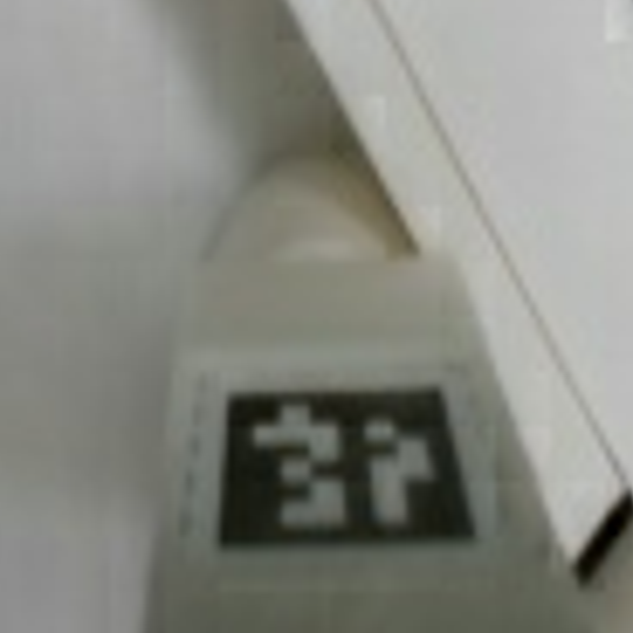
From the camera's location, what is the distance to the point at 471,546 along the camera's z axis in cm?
7.6

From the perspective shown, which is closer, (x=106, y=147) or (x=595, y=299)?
(x=595, y=299)

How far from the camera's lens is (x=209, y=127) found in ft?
0.48

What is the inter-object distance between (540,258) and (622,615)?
0.129 feet

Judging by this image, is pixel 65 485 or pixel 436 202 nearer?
pixel 436 202

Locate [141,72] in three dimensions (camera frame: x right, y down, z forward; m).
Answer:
(-0.023, -0.018, 0.145)

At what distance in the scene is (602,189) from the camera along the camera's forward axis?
0.12 meters

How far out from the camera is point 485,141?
0.12m

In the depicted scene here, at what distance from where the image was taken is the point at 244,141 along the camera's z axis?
14.8 centimetres

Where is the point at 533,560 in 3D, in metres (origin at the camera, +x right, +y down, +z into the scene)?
(0.015, 0.009, 0.075)

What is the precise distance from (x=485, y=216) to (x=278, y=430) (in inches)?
1.73

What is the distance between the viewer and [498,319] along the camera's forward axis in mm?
125

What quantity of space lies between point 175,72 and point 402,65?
38 mm

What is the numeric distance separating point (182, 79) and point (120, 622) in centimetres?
4.6

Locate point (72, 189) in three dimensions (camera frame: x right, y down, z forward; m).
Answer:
(-0.033, -0.010, 0.147)

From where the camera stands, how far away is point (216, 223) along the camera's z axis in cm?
14.9

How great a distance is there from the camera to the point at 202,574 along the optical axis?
7.4cm

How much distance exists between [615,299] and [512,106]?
18 mm

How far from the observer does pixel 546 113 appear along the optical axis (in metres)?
0.12

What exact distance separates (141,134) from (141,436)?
24 millimetres
